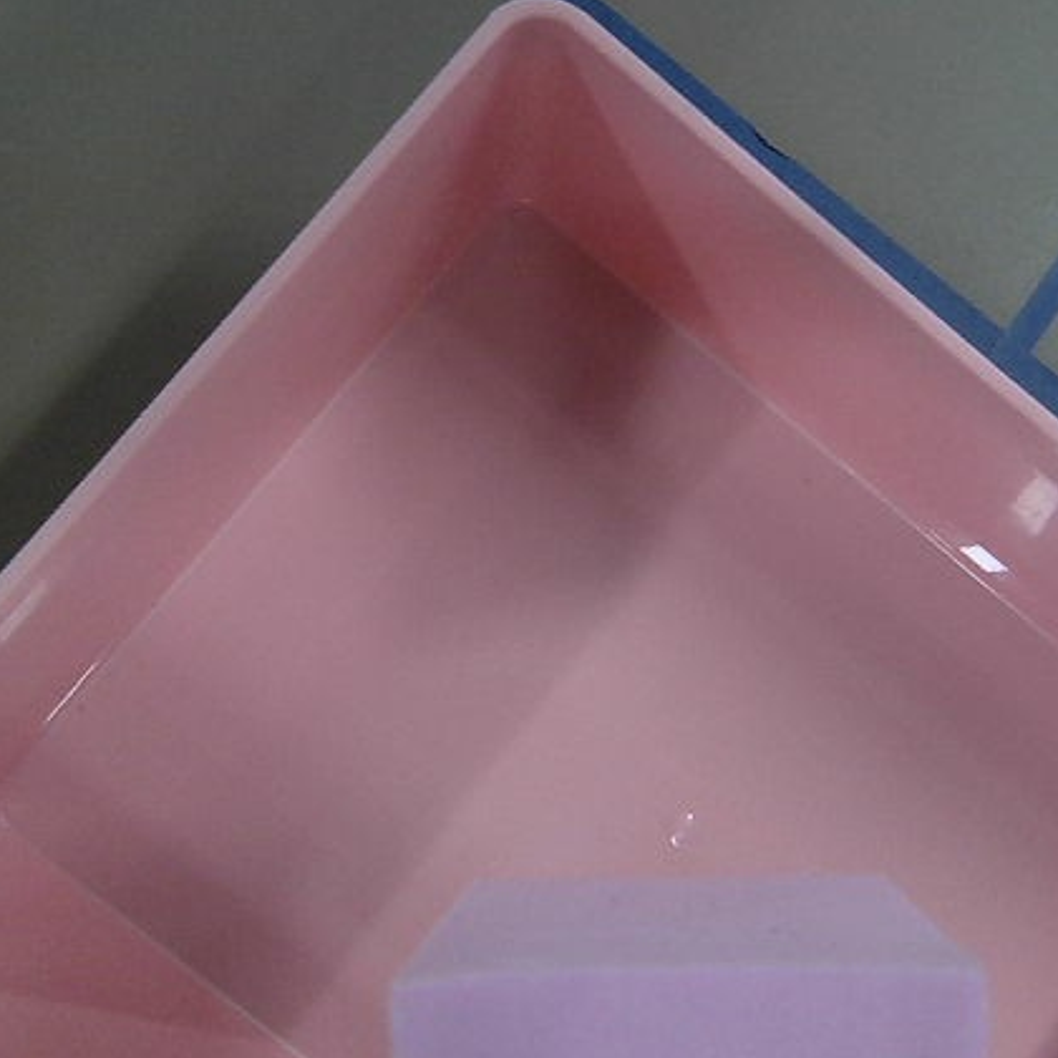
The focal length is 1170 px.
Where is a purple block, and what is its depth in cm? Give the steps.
Location: (540, 968)
Opposite edges: (406, 969), (981, 969)
Size in pixels = 981 - 406 = 575 px
Actual size ≈ 6.6 cm
Depth = focal length × actual size / size in pixels = 1170 × 6.6 / 575 = 13.4 cm
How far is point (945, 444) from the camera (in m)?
0.29
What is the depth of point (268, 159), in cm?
33.2
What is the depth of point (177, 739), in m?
0.32
